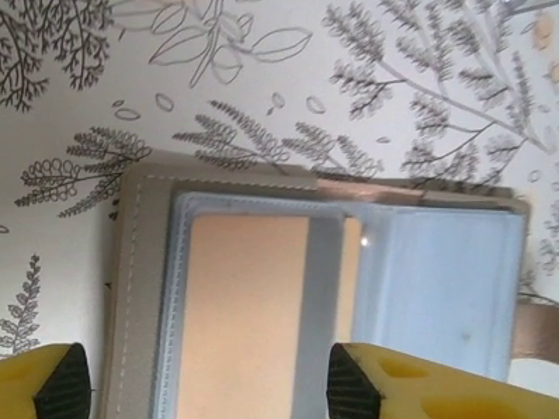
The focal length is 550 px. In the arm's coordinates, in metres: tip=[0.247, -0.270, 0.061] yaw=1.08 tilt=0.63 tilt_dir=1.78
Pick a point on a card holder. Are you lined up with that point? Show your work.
Card holder: at (440, 286)
Spot straight below the gripper: (125, 306)
Gap right in the image ≈ 0.105 m
Gap up in the image ≈ -0.010 m (as if seen from straight overhead; perspective puts the point's pixel above the landing spot)
Image right, in the arm's axes = (cos(yaw), sin(yaw)) = (cos(1.08), sin(1.08)) = (0.471, 0.882)
Image up, in the arm's axes = (-sin(yaw), cos(yaw)) = (-0.882, 0.471)
Move = gap right * image right + gap up * image up = 0.105 * (0.471, 0.882) + (-0.010) * (-0.882, 0.471) = (0.058, 0.088) m
New position = tip + move = (0.247, -0.270) + (0.058, 0.088) = (0.305, -0.182) m
Length of the move = sqrt(0.058^2 + 0.088^2) = 0.105 m
Lined up (within 0.02 m)? 0.105 >= 0.02, so no
